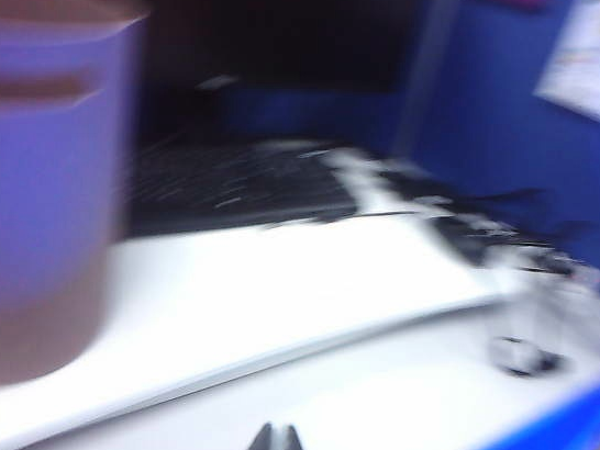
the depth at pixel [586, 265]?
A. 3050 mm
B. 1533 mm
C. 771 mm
C
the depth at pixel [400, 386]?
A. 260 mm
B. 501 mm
B
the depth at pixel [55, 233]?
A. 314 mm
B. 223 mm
A
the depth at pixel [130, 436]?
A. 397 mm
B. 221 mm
A
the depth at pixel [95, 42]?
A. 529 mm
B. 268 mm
B
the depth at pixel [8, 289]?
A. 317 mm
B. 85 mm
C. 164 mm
A
